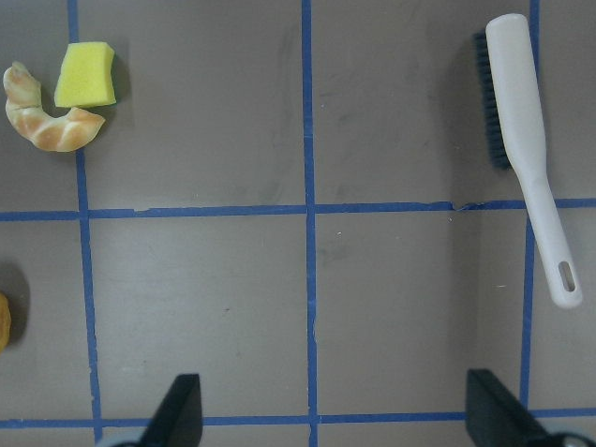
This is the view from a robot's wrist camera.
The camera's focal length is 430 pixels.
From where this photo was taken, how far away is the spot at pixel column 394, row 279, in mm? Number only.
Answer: 477
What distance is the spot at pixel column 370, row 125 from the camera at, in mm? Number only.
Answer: 459
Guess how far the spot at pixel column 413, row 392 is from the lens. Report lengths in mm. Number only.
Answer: 490
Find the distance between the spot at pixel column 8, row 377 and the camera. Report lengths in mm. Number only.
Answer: 495
